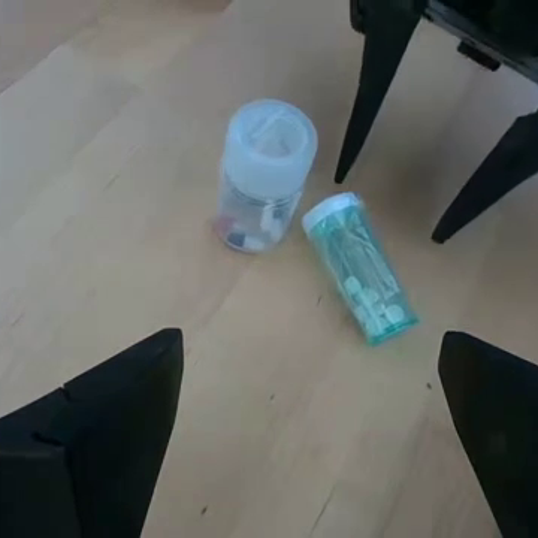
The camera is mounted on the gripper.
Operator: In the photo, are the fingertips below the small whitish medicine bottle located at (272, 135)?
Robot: yes
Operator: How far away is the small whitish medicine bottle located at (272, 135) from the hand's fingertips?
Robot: 88 millimeters
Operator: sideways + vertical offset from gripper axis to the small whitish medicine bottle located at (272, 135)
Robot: left by 9 millimeters, up by 43 millimeters
